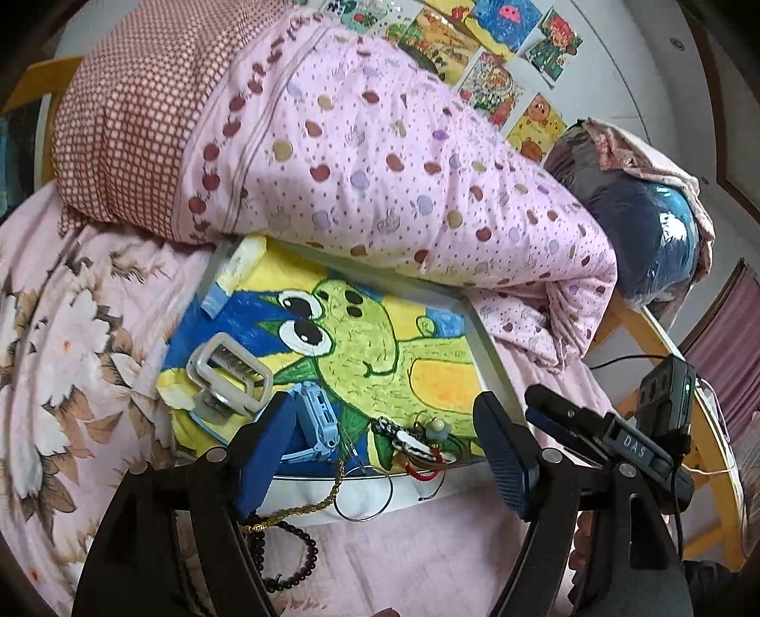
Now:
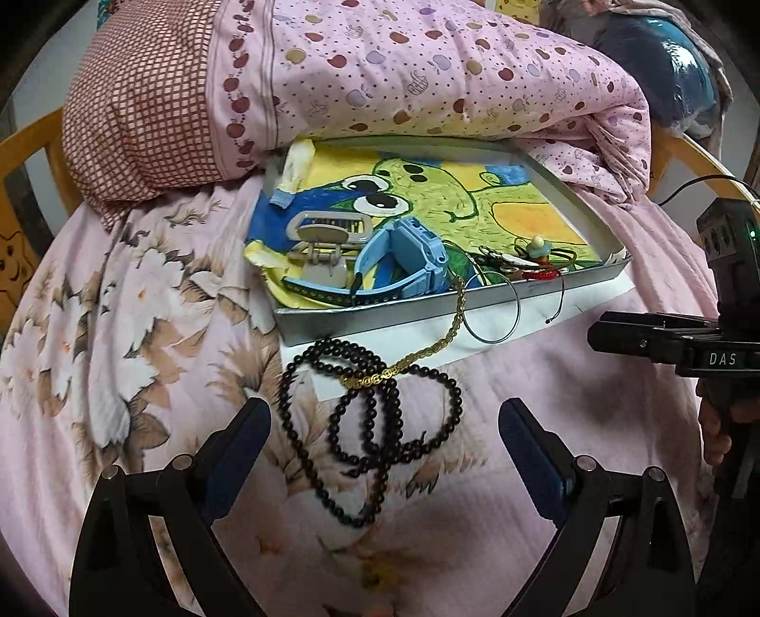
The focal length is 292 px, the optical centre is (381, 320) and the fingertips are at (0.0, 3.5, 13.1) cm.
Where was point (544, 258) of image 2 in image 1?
[437, 444]
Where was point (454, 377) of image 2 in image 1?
[315, 538]
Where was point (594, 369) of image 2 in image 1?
[452, 548]
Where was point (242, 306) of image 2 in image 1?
[149, 418]
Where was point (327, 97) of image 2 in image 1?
[294, 208]
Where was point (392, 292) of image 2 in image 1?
[280, 460]
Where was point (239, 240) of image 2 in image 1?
[162, 337]
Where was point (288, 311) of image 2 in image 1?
[181, 453]
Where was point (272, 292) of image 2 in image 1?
[174, 426]
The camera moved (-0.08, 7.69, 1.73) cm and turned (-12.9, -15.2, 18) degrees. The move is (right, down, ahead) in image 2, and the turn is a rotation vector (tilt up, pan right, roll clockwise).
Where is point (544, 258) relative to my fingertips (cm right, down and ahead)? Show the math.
In image 1: (437, 444)
Lens distortion: too large to triangulate
Depth ≈ 21.5 cm
Right of the camera ≈ 13.7 cm
Down from the camera ≈ -5.2 cm
From the fingertips = (right, down, depth) − fingertips = (13.7, -5.2, 21.5) − (0.0, 3.5, 13.1) = (13.7, -8.7, 8.4) cm
Would closing now pinch that exact spot? no
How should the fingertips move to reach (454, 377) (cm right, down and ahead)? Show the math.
In image 1: (315, 538)
Lens distortion: too large to triangulate
Depth ≈ 16.9 cm
Right of the camera ≈ 4.4 cm
Down from the camera ≈ 3.4 cm
From the fingertips = (right, down, depth) − fingertips = (4.4, 3.4, 16.9) − (0.0, 3.5, 13.1) = (4.4, -0.1, 3.8) cm
Would closing now pinch that exact spot? no
